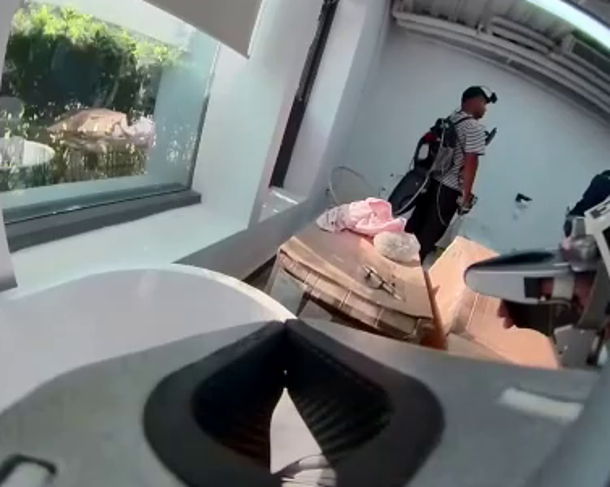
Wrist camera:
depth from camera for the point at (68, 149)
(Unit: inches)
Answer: About 20.1 in from the camera.
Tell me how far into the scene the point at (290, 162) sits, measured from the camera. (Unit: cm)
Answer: 174.9 cm, roughly.
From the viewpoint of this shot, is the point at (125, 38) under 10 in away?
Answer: No.
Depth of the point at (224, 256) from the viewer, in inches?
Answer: Roughly 37.2 in.
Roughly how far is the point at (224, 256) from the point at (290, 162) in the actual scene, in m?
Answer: It's about 1.065 m.
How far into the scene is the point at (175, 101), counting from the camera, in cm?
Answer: 78.3 cm.
